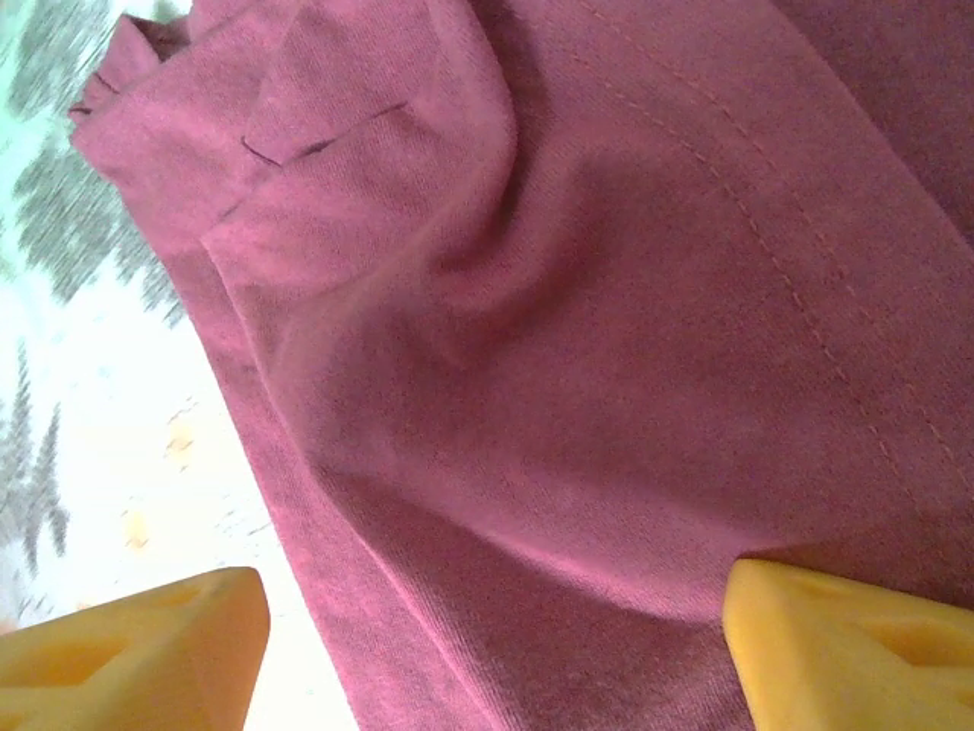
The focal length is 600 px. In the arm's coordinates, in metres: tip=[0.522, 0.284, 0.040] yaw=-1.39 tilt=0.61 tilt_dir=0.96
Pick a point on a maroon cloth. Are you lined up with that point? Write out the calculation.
Maroon cloth: at (580, 296)
Spot straight below the gripper: (519, 575)
Error right in the image ≈ 0.011 m
Error up in the image ≈ 0.047 m
Image right, in the arm's axes = (cos(yaw), sin(yaw)) = (cos(-1.39), sin(-1.39)) = (0.180, -0.984)
Image up, in the arm's axes = (-sin(yaw), cos(yaw)) = (0.984, 0.180)
Move = error right × image right + error up × image up = 0.011 × (0.180, -0.984) + 0.047 × (0.984, 0.180) = (0.048, -0.002) m
New position = tip + move = (0.522, 0.284) + (0.048, -0.002) = (0.570, 0.282) m
Distance to move = √(0.048² + (-0.002)²) = 0.048 m
Lined up (within 0.02 m)? 0.048 ≥ 0.02, so no
